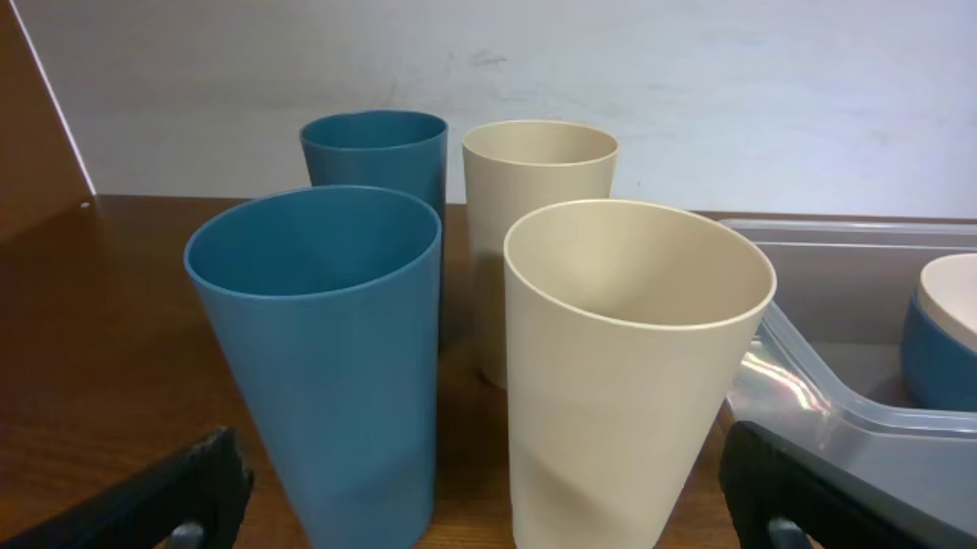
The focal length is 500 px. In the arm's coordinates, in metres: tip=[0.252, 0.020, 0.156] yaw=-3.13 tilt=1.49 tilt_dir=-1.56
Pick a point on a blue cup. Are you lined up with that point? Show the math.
Blue cup: at (313, 261)
Going straight down, the gripper lands: below the picture
Error right in the picture ~ -0.081 m
Error up in the picture ~ 0.136 m
Picture right, in the arm's axes = (cos(yaw), sin(yaw)) = (cos(-3.13), sin(-3.13)) = (-1.000, -0.012)
Picture up, in the arm's axes = (-sin(yaw), cos(yaw)) = (0.012, -1.000)
Move = error right * picture right + error up * picture up = -0.081 * (-1.000, -0.012) + 0.136 * (0.012, -1.000) = (0.083, -0.135) m
Target = tip + move = (0.252, 0.020) + (0.083, -0.135) = (0.335, -0.115) m
Length of the move = sqrt(0.083**2 + (-0.135)**2) = 0.158 m
Lined up (within 0.02 m)? 0.158 >= 0.02, so no
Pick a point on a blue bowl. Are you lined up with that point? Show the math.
Blue bowl: at (938, 359)
Going straight down, the gripper lands: below the picture
Error right in the picture ~ 0.278 m
Error up in the picture ~ 0.172 m
Picture right, in the arm's axes = (cos(yaw), sin(yaw)) = (cos(-3.13), sin(-3.13)) = (-1.000, -0.012)
Picture up, in the arm's axes = (-sin(yaw), cos(yaw)) = (0.012, -1.000)
Move = error right * picture right + error up * picture up = 0.278 * (-1.000, -0.012) + 0.172 * (0.012, -1.000) = (-0.276, -0.175) m
Target = tip + move = (0.252, 0.020) + (-0.276, -0.175) = (-0.024, -0.155) m
Length of the move = sqrt((-0.276)**2 + (-0.175)**2) = 0.327 m
Lined up (within 0.02 m)? 0.327 >= 0.02, so no
